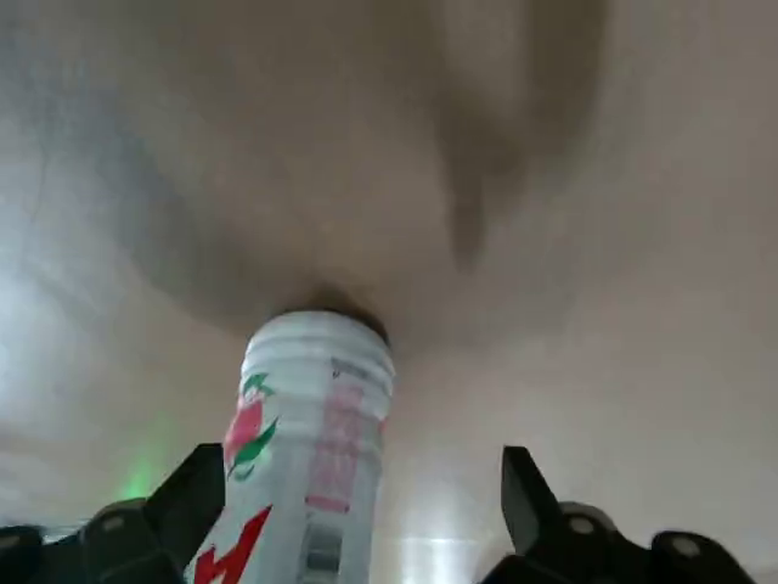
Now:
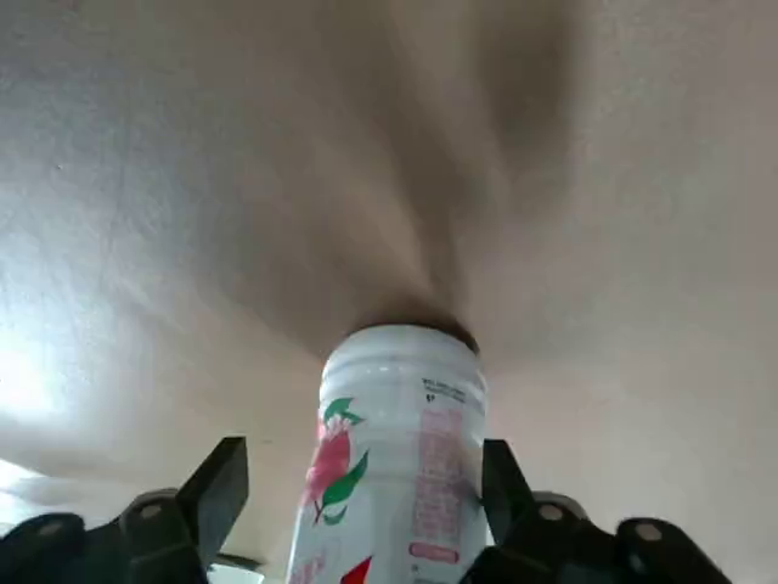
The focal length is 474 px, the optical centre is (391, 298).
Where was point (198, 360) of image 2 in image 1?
[123, 340]
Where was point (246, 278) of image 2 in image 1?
[168, 264]
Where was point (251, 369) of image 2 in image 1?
[175, 350]
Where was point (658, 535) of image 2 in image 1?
on the gripper
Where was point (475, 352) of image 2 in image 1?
[386, 339]
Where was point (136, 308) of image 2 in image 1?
[58, 288]
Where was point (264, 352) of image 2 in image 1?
[188, 334]
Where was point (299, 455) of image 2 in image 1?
[226, 434]
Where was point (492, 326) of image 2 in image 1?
[399, 316]
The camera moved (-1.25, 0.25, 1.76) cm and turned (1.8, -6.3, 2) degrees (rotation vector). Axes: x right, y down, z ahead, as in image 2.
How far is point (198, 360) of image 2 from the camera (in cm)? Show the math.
Same point in image 1: (123, 340)
Lens distortion: small
Corrected for the turn = (123, 340) rotated by (-1.8, 6.3, -2) degrees = (189, 360)
Parallax in x = 189 - 198 = -9 px, too small to triangulate
Estimated depth ~ 21.4 cm
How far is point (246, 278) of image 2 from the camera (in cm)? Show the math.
Same point in image 1: (168, 264)
Lens distortion: small
Corrected for the turn = (168, 264) rotated by (-1.8, 6.3, -2) degrees = (228, 287)
Parallax in x = 228 - 246 = -18 px
Pixels from centre = 228 - 391 = -163 px
Depth = (focal length * move right - pixels from centre * move ahead) / parallax = (474 * (-1.25) - (-163) * 1.76) / (-18) = (-592.5 - (-286.88)) / (-18) = -305.62 / (-18) = 17.0 cm
